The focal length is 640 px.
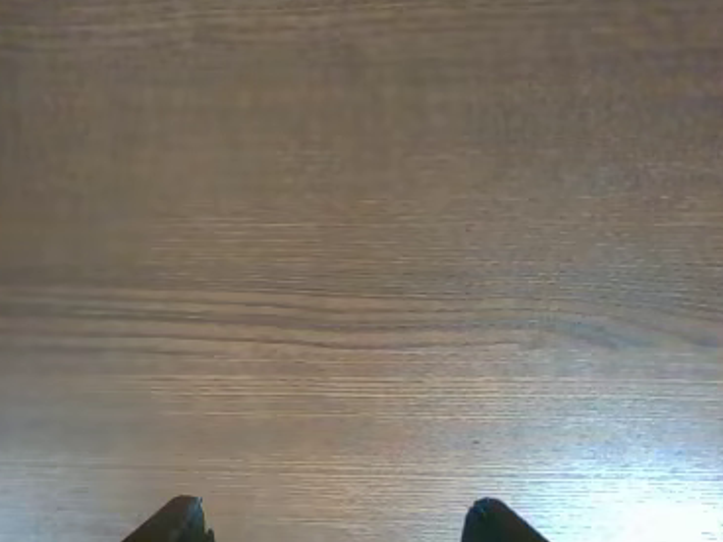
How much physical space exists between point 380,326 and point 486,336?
0.194 feet

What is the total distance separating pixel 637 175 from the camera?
354 mm

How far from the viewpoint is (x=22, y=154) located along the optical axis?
0.356m

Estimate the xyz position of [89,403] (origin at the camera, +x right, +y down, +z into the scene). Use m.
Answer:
(-0.158, 0.077, 0.359)

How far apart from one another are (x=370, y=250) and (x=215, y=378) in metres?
0.114

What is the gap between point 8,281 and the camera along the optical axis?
0.358 meters

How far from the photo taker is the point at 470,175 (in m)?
0.355

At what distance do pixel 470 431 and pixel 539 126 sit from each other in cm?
17.2

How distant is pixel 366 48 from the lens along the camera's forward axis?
35.4 centimetres

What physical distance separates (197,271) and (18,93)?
14.4cm

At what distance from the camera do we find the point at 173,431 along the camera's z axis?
0.359 metres

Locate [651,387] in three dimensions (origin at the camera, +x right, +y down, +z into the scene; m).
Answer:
(0.160, 0.065, 0.357)

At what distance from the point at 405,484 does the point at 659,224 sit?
0.657ft

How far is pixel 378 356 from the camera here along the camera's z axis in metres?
0.357

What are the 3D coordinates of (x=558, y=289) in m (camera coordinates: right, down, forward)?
(0.108, 0.011, 0.356)

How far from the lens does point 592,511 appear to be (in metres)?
0.359

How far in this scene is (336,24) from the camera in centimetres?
35.4

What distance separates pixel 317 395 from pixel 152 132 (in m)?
0.175
